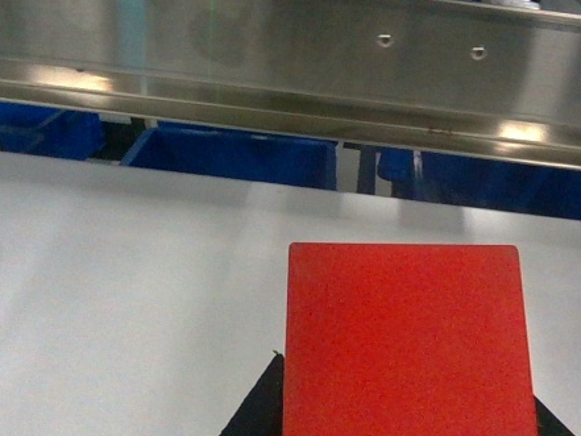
The straight-line distance between the white tabletop @ x=65, y=324 and point x=87, y=220 is 99 mm.
In this photo, of the magnetic block @ x=405, y=366 and the white tabletop @ x=65, y=324, the more distant one is the white tabletop.
Point x=298, y=77 sits 350 mm from the camera.
The estimated depth of point x=87, y=220 from the camera is 434 mm.
